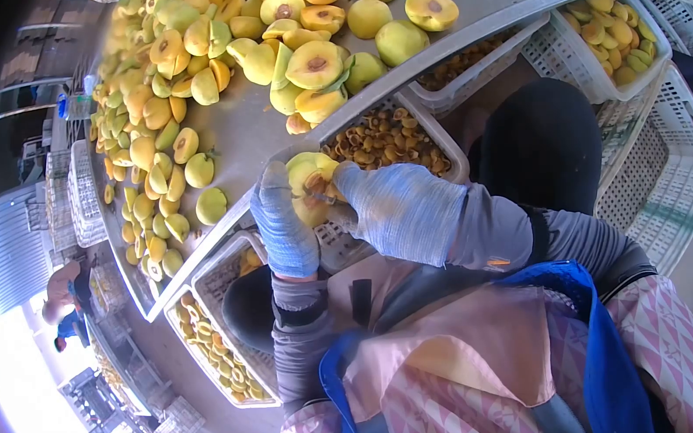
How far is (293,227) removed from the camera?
229 mm

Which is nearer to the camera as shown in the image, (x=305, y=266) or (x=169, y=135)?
(x=305, y=266)

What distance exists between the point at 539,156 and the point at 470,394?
9.38 inches

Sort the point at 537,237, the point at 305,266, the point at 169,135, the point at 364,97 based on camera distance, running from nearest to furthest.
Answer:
1. the point at 537,237
2. the point at 305,266
3. the point at 364,97
4. the point at 169,135

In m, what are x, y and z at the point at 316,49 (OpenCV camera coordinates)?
(-0.042, -0.207, 0.286)

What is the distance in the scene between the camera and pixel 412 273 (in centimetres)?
39.5

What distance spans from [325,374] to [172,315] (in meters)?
1.000

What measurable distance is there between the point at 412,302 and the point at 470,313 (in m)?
0.137

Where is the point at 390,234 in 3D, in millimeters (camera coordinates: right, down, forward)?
(35, 14, 212)

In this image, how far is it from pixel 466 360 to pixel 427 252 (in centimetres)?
9.3

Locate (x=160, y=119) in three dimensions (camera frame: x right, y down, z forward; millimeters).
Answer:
(-379, -196, 418)

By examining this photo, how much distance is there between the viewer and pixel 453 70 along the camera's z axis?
0.518 metres

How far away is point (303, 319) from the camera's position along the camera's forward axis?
0.281 meters

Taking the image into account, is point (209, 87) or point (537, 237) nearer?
point (537, 237)

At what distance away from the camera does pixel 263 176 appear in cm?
22.5

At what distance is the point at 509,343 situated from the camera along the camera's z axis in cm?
16.5

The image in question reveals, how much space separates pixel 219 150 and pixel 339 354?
1.322 ft

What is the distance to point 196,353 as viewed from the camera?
35.76 inches

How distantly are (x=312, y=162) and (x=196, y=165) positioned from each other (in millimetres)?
315

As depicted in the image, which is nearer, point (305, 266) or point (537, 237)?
point (537, 237)

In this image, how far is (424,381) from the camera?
0.202 metres

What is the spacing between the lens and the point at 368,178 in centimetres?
21.6

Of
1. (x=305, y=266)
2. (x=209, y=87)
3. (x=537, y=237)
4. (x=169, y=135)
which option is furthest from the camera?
(x=169, y=135)
